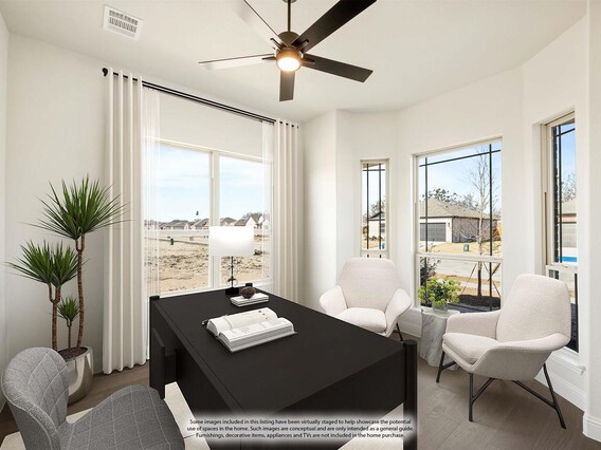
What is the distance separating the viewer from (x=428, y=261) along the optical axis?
3.54 m

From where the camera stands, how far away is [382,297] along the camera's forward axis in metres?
3.09

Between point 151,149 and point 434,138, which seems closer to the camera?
point 151,149

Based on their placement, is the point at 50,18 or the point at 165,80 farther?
the point at 165,80

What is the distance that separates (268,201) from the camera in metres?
3.74

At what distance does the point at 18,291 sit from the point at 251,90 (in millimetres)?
2799

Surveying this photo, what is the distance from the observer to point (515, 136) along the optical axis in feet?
9.05

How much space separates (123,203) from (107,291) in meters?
0.79

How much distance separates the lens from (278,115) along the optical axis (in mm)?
3925

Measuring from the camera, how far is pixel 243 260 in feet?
12.3

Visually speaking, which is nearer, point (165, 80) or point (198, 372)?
point (198, 372)

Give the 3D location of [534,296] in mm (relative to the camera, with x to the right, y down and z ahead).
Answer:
(1761, 536, 2168)

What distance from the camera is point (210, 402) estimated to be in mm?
1008

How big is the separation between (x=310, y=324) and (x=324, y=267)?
232 centimetres

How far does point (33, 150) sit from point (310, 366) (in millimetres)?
2826

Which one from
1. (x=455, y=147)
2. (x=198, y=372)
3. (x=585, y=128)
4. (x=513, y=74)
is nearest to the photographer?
(x=198, y=372)

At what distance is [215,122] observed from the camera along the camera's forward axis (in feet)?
11.1

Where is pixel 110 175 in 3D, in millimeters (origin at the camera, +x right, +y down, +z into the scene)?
(-1705, -443, 2590)

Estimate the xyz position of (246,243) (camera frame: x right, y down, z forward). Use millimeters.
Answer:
(-413, 139, 2186)

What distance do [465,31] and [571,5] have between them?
64 centimetres

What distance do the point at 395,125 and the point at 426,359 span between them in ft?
9.14

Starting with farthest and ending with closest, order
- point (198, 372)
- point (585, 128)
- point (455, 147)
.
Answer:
point (455, 147), point (585, 128), point (198, 372)

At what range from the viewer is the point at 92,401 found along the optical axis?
217 centimetres
